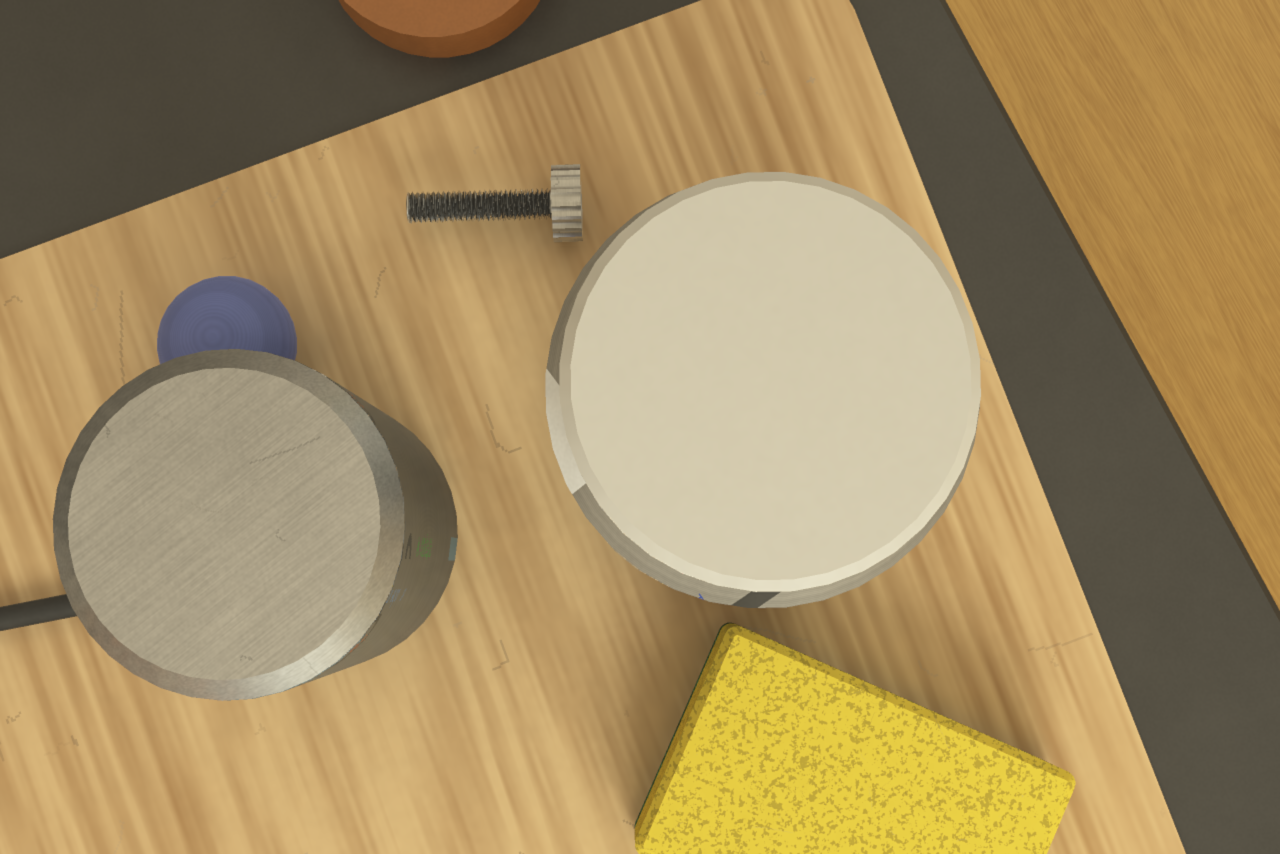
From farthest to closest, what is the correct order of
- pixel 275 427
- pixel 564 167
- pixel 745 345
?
pixel 564 167
pixel 275 427
pixel 745 345

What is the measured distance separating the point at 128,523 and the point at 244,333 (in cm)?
10.2

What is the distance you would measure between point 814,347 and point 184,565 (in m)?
0.12

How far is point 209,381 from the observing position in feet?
1.18

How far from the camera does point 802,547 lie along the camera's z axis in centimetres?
32.7

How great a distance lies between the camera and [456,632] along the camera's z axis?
0.48 meters

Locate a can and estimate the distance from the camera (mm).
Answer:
[249, 526], 357 mm

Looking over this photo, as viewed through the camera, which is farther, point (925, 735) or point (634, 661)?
point (634, 661)

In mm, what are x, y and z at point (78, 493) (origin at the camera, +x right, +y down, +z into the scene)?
(-104, 12, 357)

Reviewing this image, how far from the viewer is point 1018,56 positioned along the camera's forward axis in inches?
55.17

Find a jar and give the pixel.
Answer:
[763,389]

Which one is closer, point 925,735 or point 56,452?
point 925,735

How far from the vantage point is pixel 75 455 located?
360 millimetres

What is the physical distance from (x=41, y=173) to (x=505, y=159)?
0.12 metres

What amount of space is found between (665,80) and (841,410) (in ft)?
0.60

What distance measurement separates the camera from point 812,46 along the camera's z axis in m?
0.49

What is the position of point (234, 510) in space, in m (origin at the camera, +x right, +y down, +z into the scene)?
(-0.075, 0.016, 0.357)

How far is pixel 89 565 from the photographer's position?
1.169 ft

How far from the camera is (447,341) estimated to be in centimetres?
48.2
